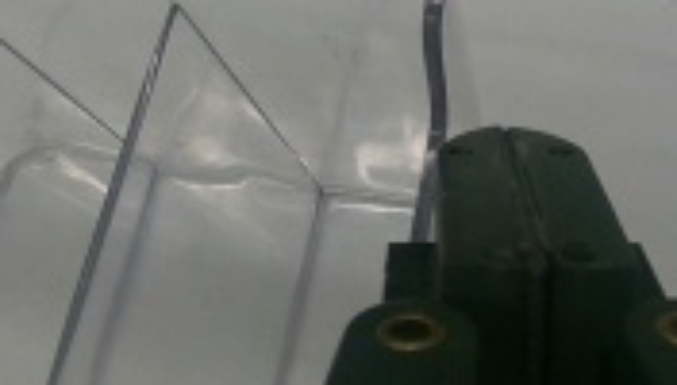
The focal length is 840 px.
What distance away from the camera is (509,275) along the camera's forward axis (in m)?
0.080

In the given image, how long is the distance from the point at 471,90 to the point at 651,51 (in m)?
0.043

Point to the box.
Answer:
(5, 167)

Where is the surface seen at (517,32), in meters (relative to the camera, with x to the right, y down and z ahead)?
(0.044, -0.039, 0.198)

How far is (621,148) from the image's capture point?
18.2cm

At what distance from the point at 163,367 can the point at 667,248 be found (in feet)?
0.373

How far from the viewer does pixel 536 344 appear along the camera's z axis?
8.0 centimetres

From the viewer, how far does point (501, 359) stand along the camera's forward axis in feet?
0.263

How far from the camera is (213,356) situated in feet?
0.627

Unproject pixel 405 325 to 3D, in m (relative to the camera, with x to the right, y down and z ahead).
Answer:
(0.006, 0.012, 0.076)

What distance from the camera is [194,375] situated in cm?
19.1

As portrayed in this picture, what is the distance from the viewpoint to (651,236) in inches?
6.86

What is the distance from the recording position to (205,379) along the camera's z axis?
190 millimetres
